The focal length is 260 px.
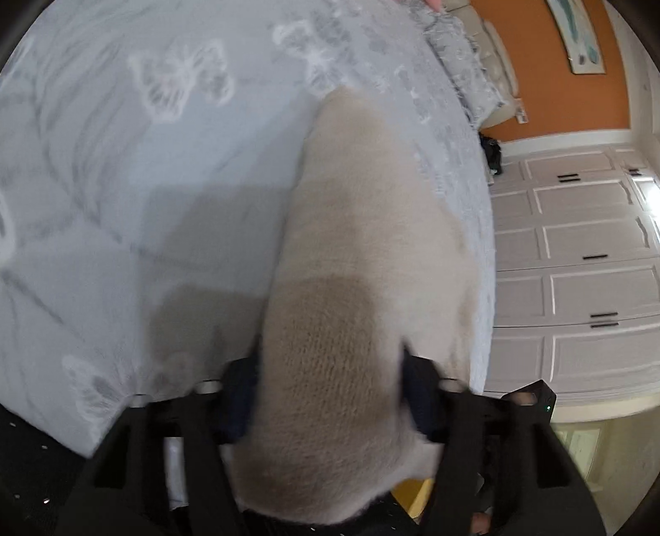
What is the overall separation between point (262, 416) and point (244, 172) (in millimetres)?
123

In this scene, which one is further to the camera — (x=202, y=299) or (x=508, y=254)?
(x=508, y=254)

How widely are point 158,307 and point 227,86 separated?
0.136 m

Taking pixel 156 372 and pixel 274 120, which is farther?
pixel 274 120

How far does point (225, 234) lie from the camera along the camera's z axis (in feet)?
0.410

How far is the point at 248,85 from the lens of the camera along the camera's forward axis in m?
0.135

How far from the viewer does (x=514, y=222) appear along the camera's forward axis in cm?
161.6

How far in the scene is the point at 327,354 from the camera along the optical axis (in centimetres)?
9.4

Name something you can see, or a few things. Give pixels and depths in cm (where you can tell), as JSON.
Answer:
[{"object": "beige knit", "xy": [372, 215]}, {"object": "bed", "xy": [121, 186], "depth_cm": 8.5}]

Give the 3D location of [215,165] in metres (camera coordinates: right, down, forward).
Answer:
(-0.061, -0.054, 0.120)

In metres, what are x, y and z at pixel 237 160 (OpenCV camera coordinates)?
(-0.052, -0.060, 0.130)

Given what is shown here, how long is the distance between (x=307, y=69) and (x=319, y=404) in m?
0.251

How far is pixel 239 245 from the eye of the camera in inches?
5.12

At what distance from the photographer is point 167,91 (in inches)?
3.82

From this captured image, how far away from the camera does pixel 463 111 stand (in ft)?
3.447

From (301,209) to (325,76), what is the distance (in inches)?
6.57

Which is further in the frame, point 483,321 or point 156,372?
point 483,321

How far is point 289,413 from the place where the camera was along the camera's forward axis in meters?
0.083
